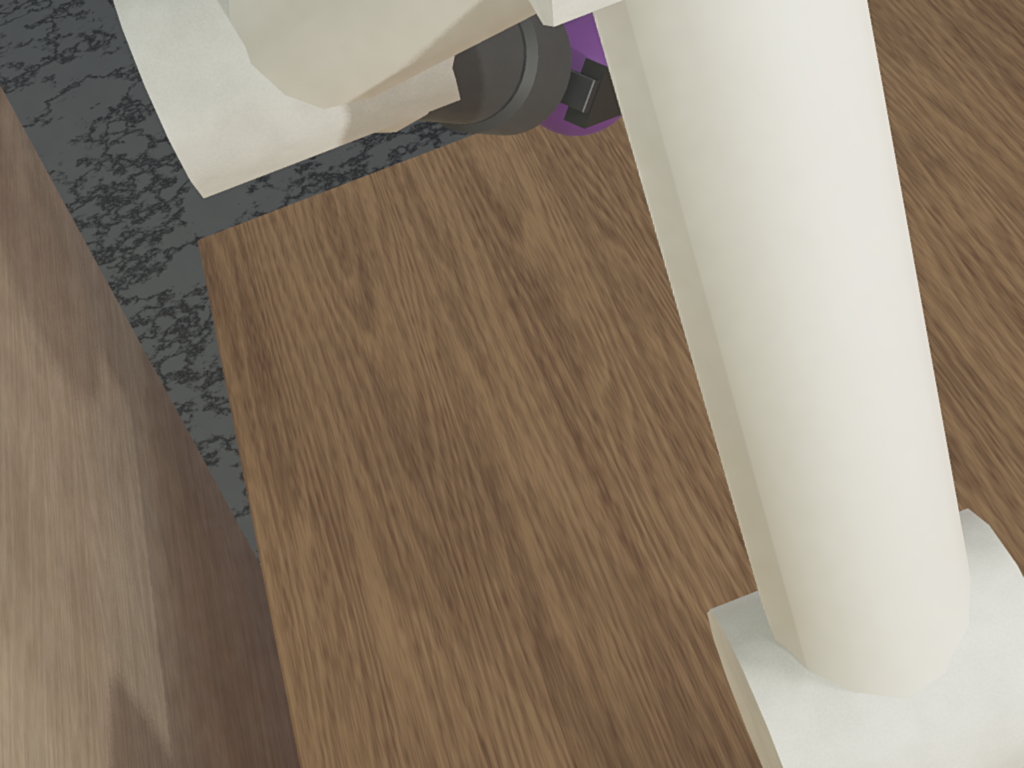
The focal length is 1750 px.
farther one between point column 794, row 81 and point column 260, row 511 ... point column 260, row 511
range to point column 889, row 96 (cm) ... 129
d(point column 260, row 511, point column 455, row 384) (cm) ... 16
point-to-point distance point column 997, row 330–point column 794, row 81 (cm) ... 63
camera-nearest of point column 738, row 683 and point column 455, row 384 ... point column 738, row 683
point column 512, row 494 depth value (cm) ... 108
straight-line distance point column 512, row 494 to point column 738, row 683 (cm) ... 40
